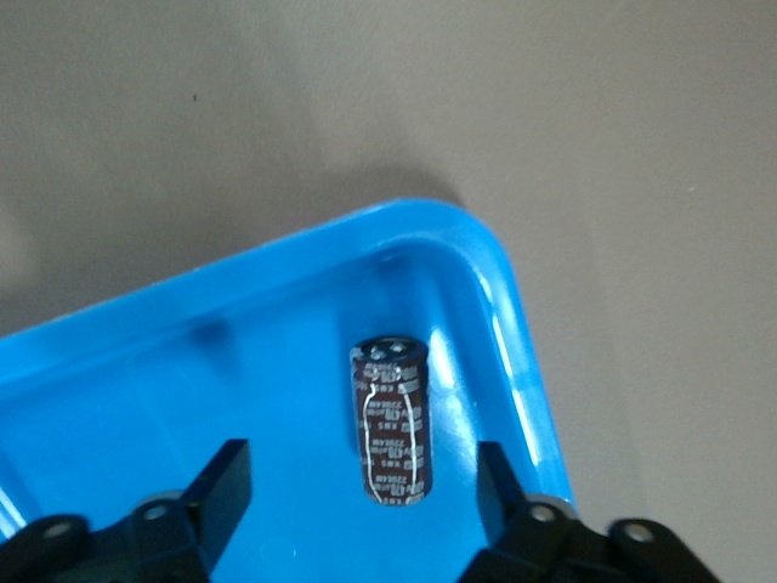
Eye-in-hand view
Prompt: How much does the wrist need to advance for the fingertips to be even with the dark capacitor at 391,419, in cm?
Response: around 1 centimetre

